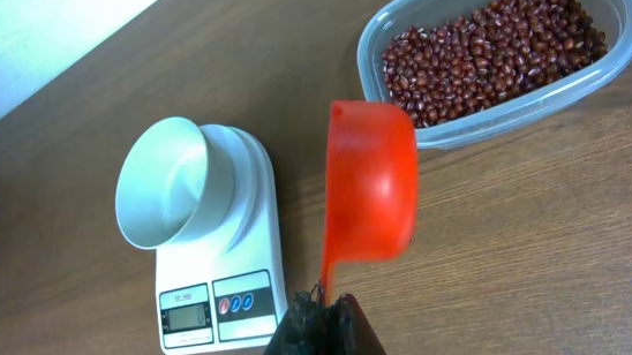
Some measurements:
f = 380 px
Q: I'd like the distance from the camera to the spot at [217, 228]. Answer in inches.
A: ~13.7 inches
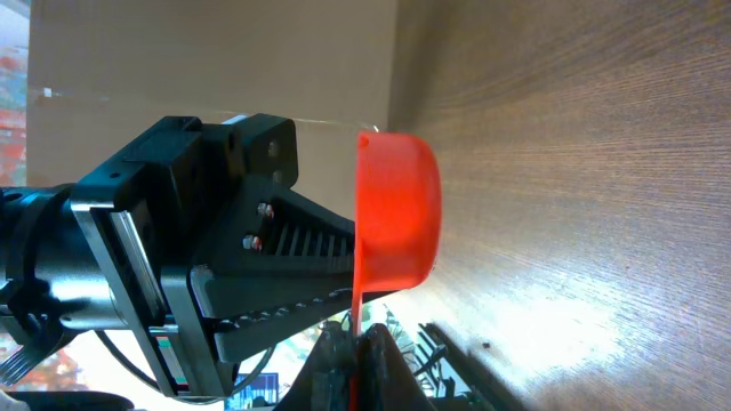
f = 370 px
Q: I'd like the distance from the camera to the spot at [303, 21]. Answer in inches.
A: ~33.3 inches
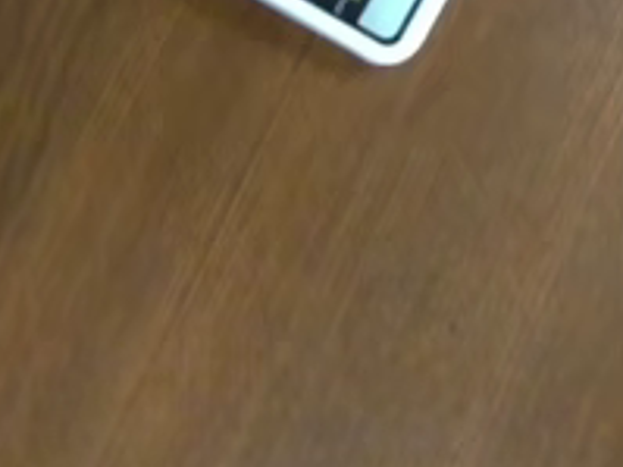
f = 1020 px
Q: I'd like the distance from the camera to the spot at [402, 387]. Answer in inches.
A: ~13.2 inches
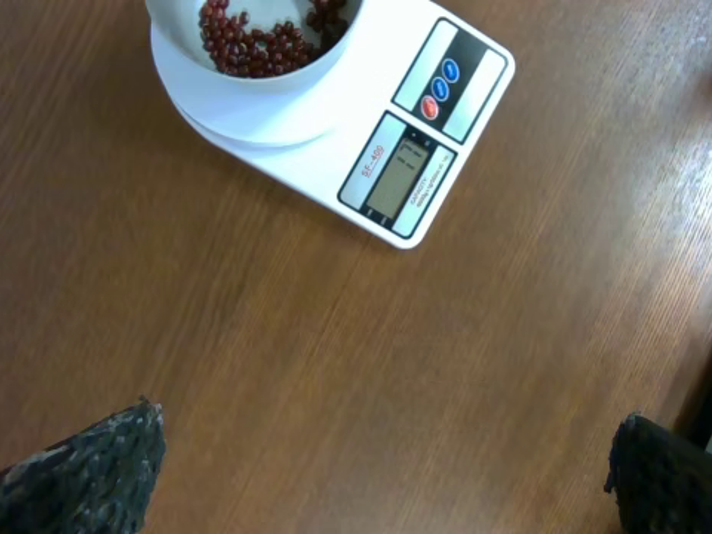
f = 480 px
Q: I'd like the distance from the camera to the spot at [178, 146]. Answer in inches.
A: ~13.6 inches
